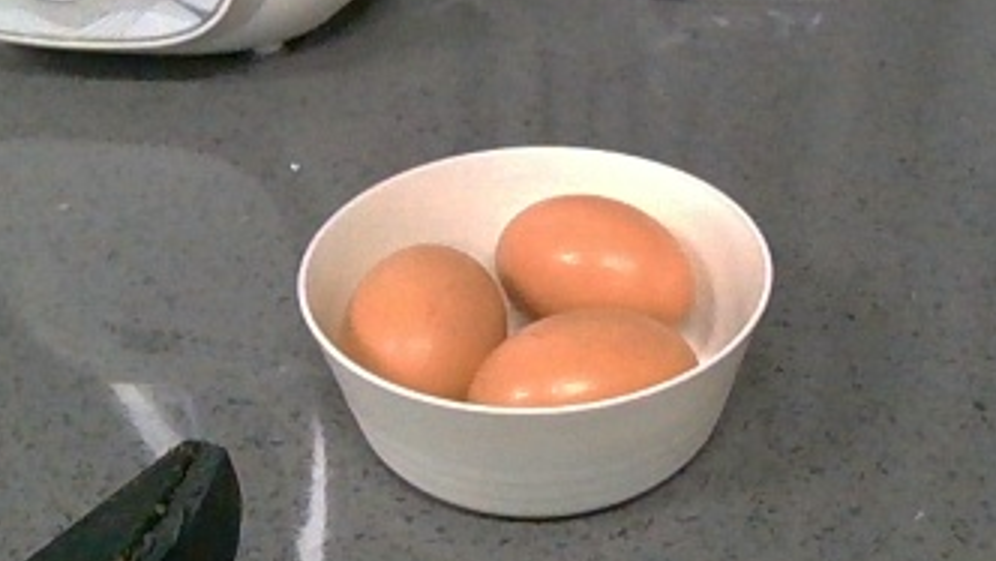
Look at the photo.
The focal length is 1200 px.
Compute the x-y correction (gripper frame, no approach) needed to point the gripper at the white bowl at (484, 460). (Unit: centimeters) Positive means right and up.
[-3.5, -11.4]

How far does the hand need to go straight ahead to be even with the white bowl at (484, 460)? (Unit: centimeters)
12.8

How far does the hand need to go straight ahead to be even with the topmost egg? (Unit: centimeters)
20.1

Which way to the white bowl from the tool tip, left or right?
left

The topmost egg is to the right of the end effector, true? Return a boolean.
False

